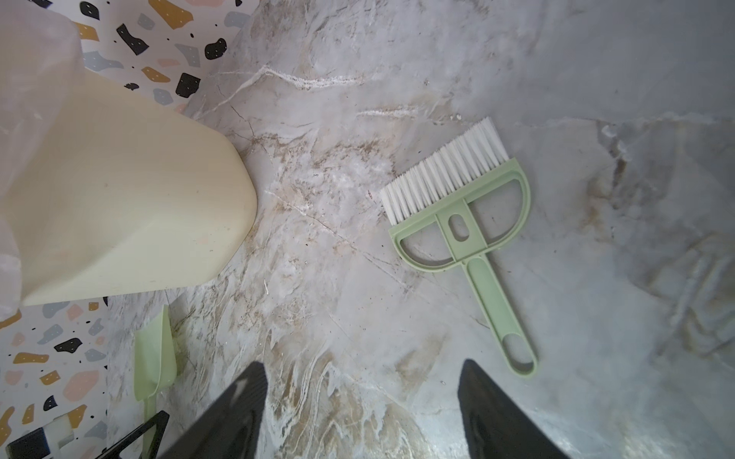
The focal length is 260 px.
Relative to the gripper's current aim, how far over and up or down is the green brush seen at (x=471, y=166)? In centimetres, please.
Right 8.9 cm and up 3.6 cm

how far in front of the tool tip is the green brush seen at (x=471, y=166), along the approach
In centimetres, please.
Around 13.9 cm

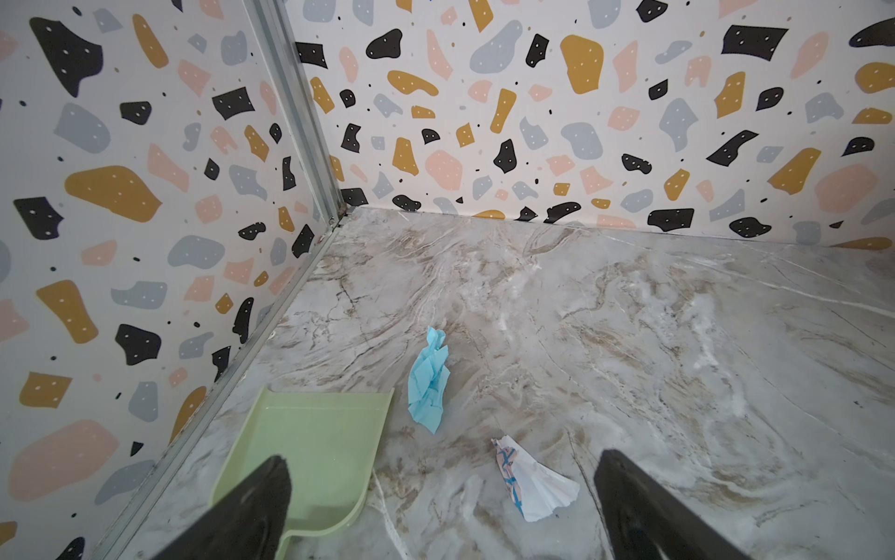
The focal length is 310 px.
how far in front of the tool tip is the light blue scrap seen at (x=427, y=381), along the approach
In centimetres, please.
Around 17.0 cm

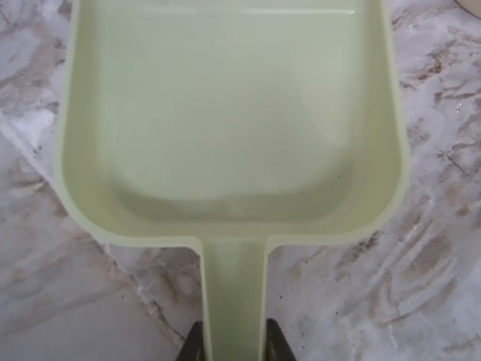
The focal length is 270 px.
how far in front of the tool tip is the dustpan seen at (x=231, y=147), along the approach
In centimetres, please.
Around 5.9 cm

